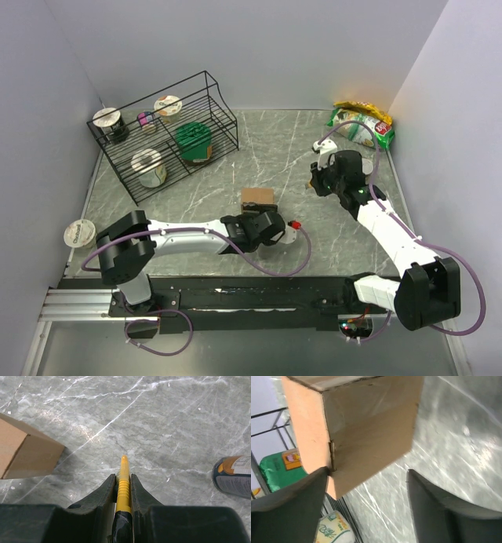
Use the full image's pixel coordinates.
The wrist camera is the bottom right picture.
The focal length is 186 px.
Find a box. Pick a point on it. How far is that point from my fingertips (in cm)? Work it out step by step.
Where the fingertips would meet: at (367, 471), depth ~ 14.9 cm
Box: at (357, 415), depth ~ 13.6 cm
Forward = object depth - fingertip depth = 13.6 - 14.9 = -1.3 cm
Right of the fingertips ~ -0.7 cm
Down from the fingertips ~ -4.3 cm
Total distance = sqrt(forward**2 + right**2 + down**2) = sqrt((-1.3)**2 + (-0.7)**2 + (-4.3)**2) = 4.5 cm
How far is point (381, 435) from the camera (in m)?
0.169
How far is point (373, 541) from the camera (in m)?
0.432
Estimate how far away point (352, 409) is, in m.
0.130
